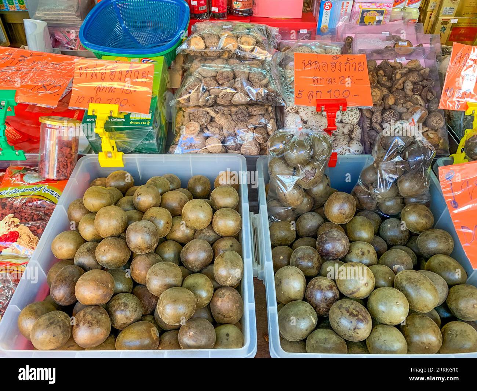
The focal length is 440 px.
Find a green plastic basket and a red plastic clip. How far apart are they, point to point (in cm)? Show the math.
Green plastic basket: at (165, 54), depth ≈ 93.1 cm
Red plastic clip: at (331, 119), depth ≈ 78.8 cm
Difference across the image ≈ 36.2 cm
Depth difference = 93.1 - 78.8 = 14.3 cm
Distance = √(difference across the image² + depth difference²) = √(36.2² + 14.3²) = 38.9 cm
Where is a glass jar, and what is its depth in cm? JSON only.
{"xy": [58, 146], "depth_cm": 79.3}
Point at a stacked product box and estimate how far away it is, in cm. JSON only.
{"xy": [138, 123], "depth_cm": 79.4}
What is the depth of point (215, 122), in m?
0.879
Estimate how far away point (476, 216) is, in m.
0.700
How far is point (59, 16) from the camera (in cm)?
104.7
